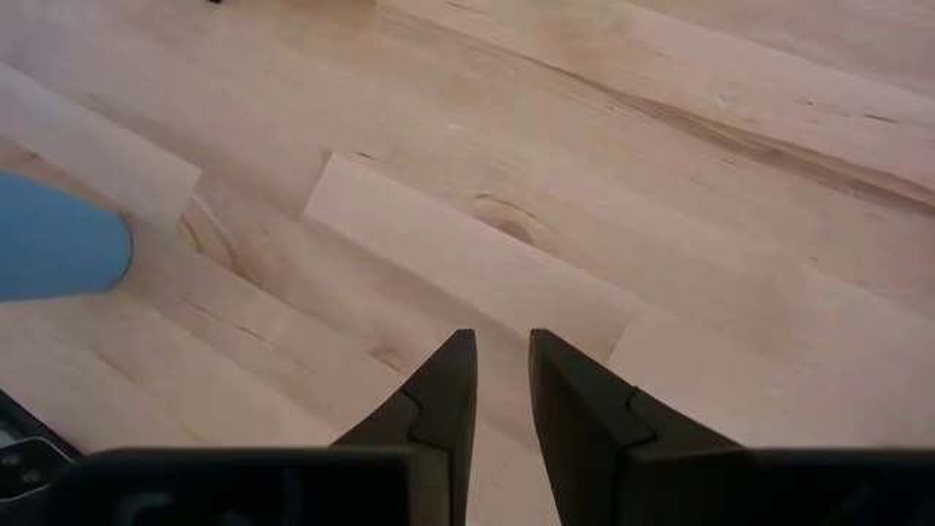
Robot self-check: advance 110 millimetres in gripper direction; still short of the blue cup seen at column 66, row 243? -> Yes
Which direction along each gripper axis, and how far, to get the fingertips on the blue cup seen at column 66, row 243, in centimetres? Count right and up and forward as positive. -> [-23.4, -2.5, 15.4]
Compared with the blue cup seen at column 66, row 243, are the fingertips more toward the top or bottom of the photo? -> Bottom
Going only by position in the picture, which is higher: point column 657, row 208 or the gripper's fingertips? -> Point column 657, row 208
